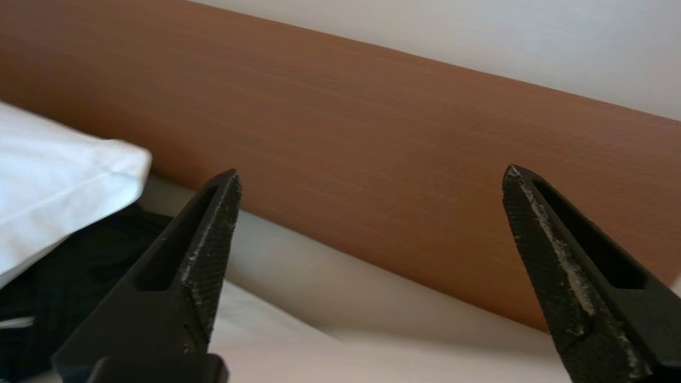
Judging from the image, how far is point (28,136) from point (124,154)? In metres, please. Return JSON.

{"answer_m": 0.101}

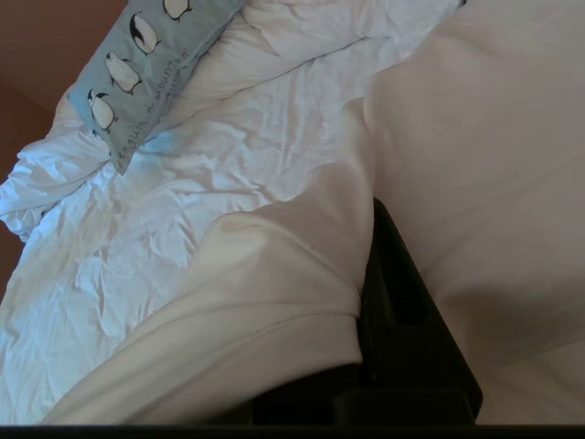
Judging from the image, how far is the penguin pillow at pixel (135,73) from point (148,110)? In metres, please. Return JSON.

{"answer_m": 0.097}

